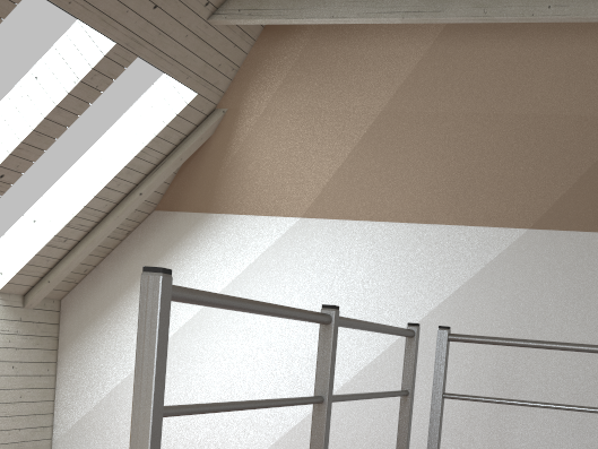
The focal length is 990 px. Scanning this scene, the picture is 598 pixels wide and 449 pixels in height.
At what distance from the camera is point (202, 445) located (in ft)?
14.8

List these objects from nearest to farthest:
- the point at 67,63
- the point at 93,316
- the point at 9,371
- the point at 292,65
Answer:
the point at 67,63
the point at 292,65
the point at 9,371
the point at 93,316

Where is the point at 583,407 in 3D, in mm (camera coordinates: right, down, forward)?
(792, 499, 2688)

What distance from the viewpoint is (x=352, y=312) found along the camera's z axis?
437 centimetres

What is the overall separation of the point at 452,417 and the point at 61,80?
2.02 m

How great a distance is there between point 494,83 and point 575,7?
57 cm

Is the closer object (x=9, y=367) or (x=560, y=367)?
(x=560, y=367)

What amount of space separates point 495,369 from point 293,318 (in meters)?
2.43

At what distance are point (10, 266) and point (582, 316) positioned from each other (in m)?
2.44

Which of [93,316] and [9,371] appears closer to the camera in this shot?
[9,371]

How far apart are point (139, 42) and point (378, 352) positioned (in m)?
1.59

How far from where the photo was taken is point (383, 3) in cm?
363

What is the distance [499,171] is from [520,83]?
37cm

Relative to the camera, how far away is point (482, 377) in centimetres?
413

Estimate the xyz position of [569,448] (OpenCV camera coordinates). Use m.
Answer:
(1.12, 0.91, 3.97)

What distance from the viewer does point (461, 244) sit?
4249mm

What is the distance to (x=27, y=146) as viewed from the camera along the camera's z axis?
3.74 m

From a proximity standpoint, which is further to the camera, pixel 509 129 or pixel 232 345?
pixel 232 345

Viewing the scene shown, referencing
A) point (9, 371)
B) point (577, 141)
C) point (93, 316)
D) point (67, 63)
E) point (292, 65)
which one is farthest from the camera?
point (93, 316)

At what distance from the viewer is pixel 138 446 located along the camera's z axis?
1.35 metres

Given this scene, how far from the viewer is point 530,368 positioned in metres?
4.07

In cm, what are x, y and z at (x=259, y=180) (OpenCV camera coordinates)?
(-17, -18, 449)

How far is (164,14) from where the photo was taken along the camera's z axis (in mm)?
3665
